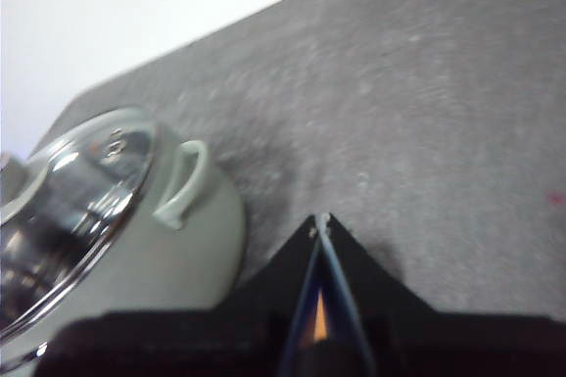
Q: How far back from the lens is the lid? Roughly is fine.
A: 15 inches.
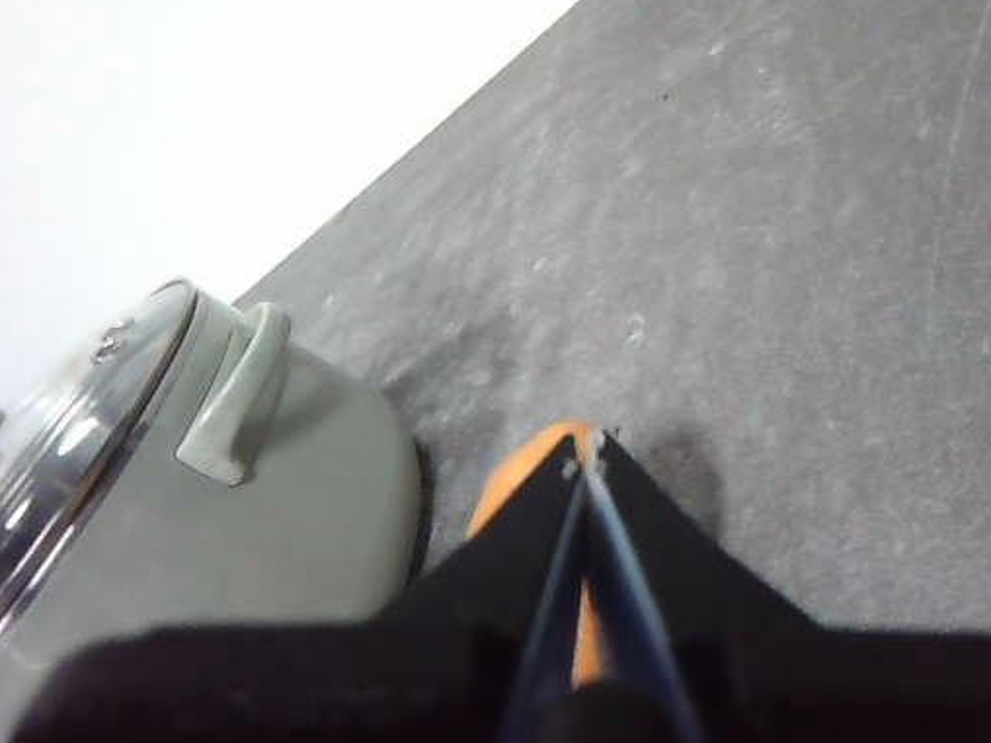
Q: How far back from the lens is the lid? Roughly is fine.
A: 13 inches.
